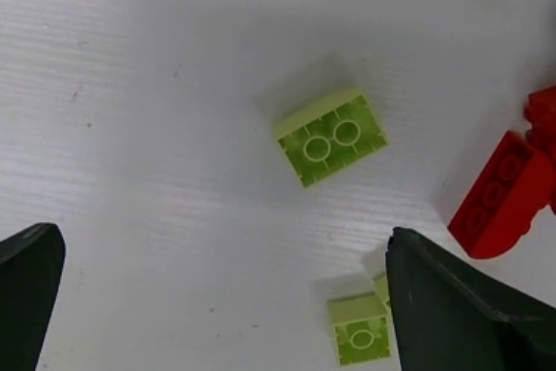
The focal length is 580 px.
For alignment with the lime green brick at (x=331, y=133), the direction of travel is right.
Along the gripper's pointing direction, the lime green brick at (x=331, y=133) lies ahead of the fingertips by four inches.
